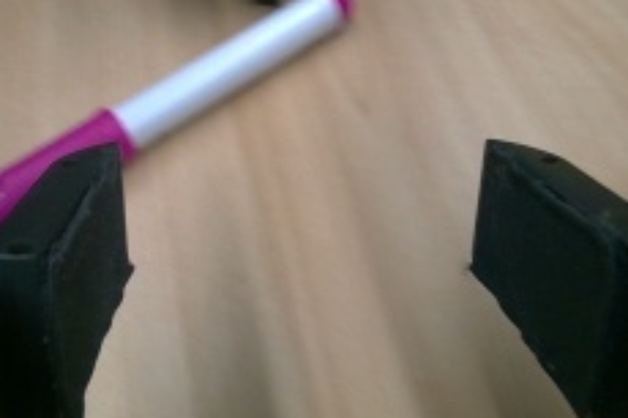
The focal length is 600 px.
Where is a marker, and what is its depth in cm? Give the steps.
Location: (132, 124)
Edge pixels: (150, 88), (174, 130)
Span in pixels = sqrt((174 - 150)^2 + (130 - 88)^2) = 48 px
Physical span: about 1.4 cm
Distance = focal length * physical span / span in pixels = 600 * 1.4 / 48 = 17.5 cm
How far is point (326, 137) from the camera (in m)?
0.184
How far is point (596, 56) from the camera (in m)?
0.200
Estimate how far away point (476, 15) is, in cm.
21.1
